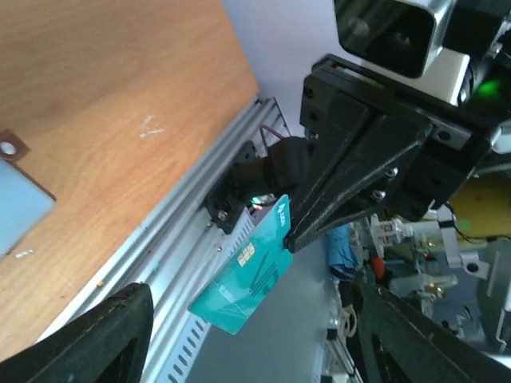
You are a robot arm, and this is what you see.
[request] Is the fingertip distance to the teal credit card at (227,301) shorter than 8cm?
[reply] Yes
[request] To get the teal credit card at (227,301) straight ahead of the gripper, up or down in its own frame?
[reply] Down
